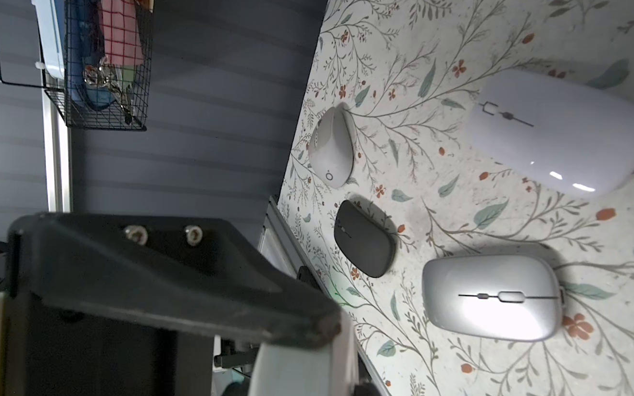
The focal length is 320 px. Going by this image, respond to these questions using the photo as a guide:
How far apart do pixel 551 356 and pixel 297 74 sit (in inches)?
20.72

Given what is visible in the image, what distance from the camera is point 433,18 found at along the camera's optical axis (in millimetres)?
333

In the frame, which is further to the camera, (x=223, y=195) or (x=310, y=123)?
(x=223, y=195)

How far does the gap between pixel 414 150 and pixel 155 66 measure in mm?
419

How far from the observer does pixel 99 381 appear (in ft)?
0.32

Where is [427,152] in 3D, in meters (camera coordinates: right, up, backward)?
(0.107, 0.041, -0.324)

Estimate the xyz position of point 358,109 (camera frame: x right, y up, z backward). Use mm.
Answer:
(52, 108, -435)

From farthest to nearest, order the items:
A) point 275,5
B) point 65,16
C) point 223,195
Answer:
point 223,195 → point 275,5 → point 65,16

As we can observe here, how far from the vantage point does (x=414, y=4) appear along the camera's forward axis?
0.36 metres

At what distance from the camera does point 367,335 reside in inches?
14.92

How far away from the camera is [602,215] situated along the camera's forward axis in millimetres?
202

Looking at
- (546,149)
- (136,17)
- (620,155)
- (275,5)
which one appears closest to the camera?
(620,155)

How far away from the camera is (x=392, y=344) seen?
343 millimetres

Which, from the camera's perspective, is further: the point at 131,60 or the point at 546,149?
the point at 131,60

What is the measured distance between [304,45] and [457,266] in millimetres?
461

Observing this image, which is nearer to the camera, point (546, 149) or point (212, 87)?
point (546, 149)

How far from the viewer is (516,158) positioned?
22.7 centimetres

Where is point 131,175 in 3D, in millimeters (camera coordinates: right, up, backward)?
(-330, 36, -560)

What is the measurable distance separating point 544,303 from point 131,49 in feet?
1.48

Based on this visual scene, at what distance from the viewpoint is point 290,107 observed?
24.42 inches

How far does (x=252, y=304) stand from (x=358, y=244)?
0.31 metres

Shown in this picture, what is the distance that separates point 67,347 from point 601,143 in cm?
26.4

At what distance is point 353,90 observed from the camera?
446mm
